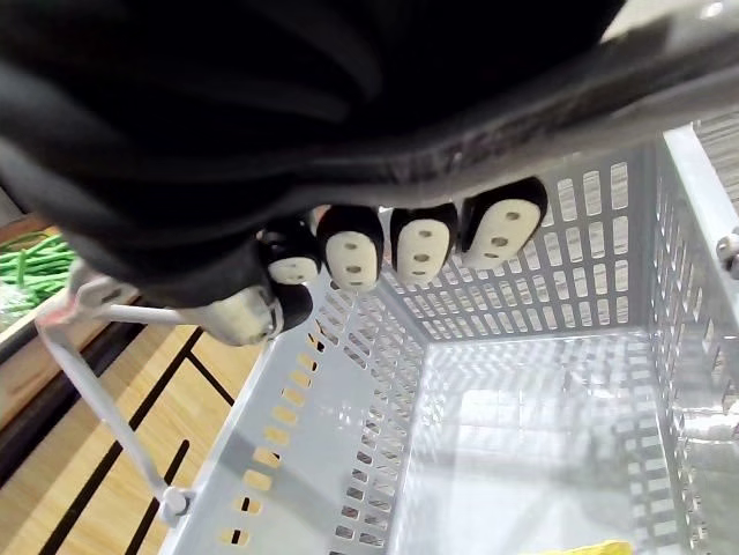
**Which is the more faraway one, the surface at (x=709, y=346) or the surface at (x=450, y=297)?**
surface at (x=450, y=297)

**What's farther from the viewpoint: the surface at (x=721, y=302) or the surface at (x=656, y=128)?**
surface at (x=721, y=302)

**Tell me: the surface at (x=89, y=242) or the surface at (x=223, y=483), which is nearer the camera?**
surface at (x=89, y=242)

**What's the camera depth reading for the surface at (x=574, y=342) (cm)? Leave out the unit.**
32

